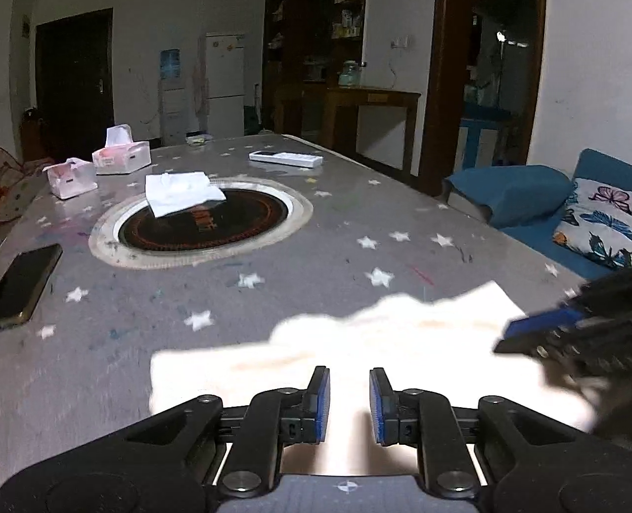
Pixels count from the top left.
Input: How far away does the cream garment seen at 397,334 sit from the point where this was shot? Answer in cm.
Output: It's about 24.2cm away.
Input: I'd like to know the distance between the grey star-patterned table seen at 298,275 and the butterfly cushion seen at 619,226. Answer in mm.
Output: Around 1417mm.
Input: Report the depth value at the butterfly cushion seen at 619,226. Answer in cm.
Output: Its depth is about 107.9cm.
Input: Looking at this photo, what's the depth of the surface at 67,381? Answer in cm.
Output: The depth is 21.5cm.
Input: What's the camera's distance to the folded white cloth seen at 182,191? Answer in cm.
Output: Maybe 57.3cm.
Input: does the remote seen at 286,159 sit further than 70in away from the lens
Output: No
